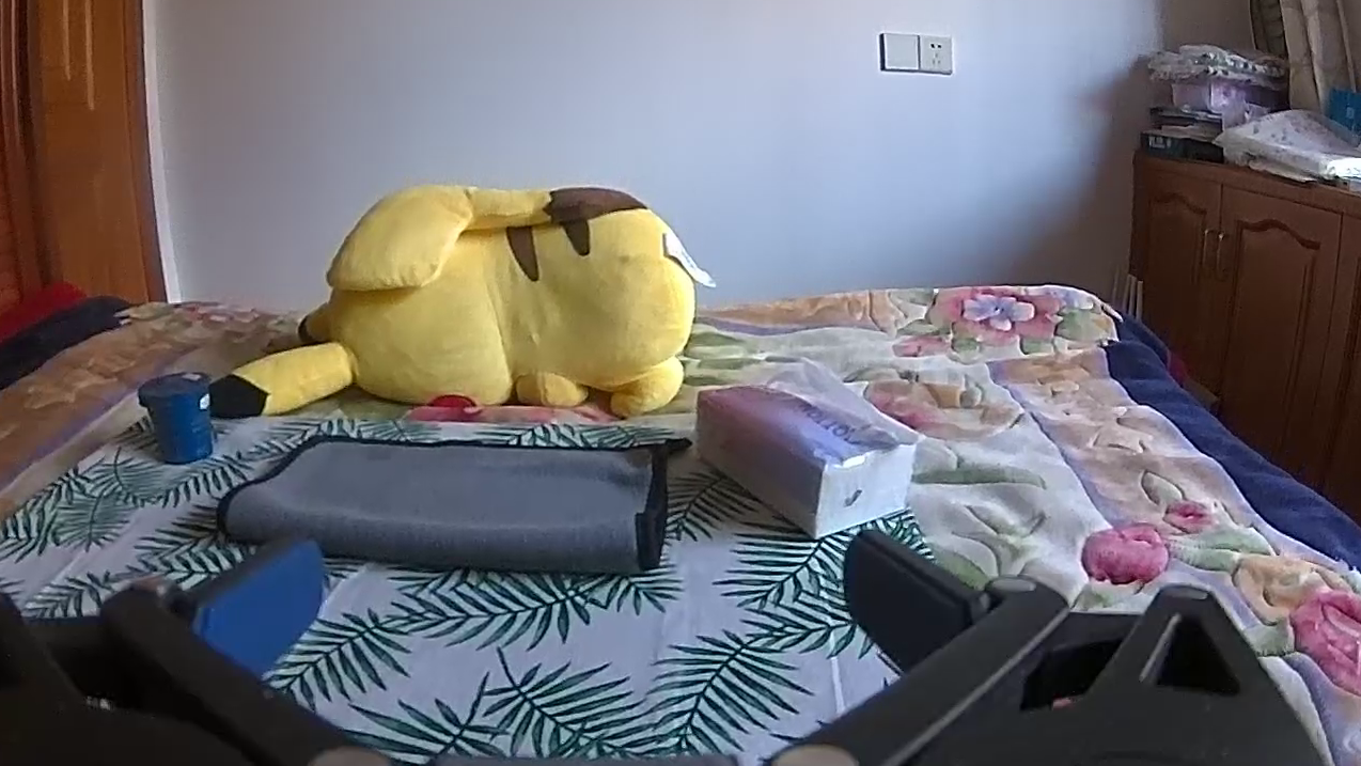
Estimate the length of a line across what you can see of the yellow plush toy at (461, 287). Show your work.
Physical span ~ 20.8 cm
Edges: (461, 187), (462, 395)
Span in the image = sqrt((462 - 461)**2 + (395 - 187)**2) = 208 px
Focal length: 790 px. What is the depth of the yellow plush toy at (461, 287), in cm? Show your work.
Depth = focal length * physical span / span in the image = 790 * 20.8 / 208 = 79.0 cm
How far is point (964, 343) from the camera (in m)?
0.876
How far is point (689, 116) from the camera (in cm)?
164.7
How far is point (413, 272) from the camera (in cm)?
73.5
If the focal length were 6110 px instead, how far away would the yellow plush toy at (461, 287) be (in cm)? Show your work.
Depth = focal length * physical span / span in the image = 6110 * 20.8 / 208 = 611.0 cm
